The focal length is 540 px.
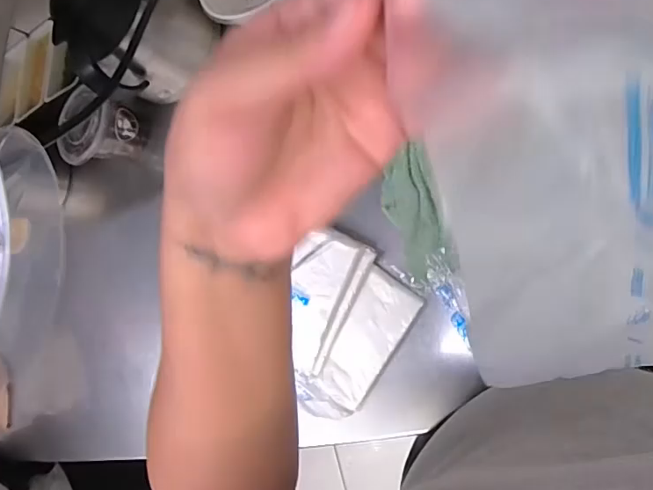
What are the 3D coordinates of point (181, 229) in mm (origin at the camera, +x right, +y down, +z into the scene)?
(-57, -7, 202)

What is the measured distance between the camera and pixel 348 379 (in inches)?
21.11

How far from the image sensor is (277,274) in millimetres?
224

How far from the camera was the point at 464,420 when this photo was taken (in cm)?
34.6

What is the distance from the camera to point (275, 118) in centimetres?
17.1

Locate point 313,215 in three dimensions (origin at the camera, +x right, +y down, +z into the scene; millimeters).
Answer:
(-5, -11, 198)

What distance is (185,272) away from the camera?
21.6 centimetres

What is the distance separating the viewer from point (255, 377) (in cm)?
24.6

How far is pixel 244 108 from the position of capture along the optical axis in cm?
16.0

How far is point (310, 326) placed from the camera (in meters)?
0.535

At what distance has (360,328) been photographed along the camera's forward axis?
0.531 m
